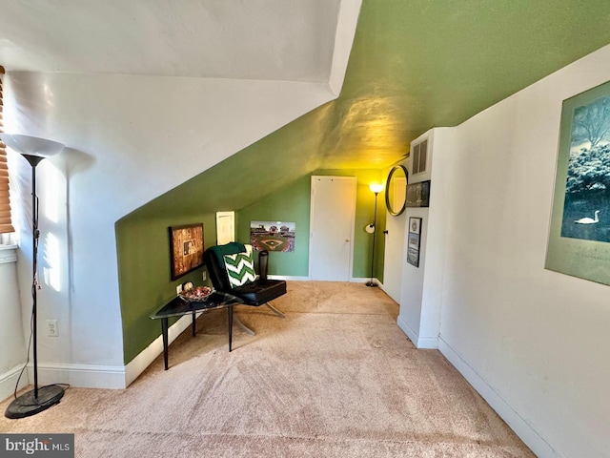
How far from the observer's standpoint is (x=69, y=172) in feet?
5.41

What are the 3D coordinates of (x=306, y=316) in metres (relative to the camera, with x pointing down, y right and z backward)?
(1.08, 0.02, -3.03)

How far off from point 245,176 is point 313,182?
209cm

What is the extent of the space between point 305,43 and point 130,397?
2.45 metres

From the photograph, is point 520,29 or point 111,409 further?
point 111,409

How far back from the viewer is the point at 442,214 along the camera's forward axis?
2285mm

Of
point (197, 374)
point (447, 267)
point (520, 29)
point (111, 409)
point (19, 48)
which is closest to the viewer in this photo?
point (520, 29)

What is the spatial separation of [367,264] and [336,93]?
339 centimetres

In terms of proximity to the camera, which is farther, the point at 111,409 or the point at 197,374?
the point at 197,374

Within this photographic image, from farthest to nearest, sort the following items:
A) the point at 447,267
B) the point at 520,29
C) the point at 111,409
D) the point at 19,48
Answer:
the point at 447,267 → the point at 111,409 → the point at 19,48 → the point at 520,29

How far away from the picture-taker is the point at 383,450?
1.34 meters

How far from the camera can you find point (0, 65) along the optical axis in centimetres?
151

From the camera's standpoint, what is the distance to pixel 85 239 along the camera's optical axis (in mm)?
1699

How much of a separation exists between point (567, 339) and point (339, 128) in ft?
6.87

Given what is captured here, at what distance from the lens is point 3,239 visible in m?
1.65

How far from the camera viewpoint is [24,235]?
1693 mm

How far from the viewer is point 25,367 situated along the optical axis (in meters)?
1.75

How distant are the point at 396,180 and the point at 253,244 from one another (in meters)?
2.65

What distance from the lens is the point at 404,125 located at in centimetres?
219

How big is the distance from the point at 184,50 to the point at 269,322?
255cm

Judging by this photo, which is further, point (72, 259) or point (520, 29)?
point (72, 259)

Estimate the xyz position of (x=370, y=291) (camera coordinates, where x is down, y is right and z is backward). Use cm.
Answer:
(102, 107, -401)

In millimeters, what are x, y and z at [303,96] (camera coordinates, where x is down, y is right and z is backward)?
(-856, -9, -1587)
